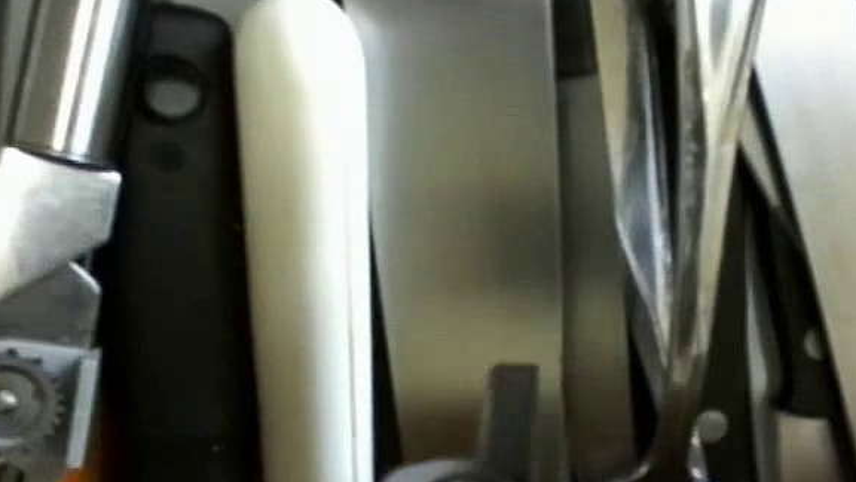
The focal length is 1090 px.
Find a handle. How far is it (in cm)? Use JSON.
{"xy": [177, 356], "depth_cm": 21.6}
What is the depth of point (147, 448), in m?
0.220
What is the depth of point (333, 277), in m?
0.207
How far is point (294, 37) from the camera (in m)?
0.192
